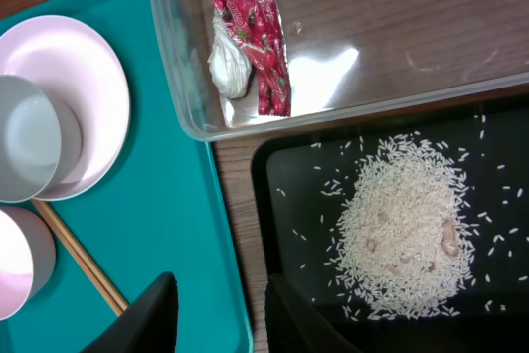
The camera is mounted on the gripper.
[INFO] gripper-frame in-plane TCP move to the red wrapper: right by 2.2 cm, then up by 8.2 cm
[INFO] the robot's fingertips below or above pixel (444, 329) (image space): above
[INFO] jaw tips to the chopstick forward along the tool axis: 18.2 cm
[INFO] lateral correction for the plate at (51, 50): left
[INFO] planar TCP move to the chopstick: left by 11.6 cm, then down by 18.7 cm
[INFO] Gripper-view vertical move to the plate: up
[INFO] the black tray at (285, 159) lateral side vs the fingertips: right
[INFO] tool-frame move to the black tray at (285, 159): right by 5.9 cm, then down by 4.2 cm, then forward by 20.4 cm
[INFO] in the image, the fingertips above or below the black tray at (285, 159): below
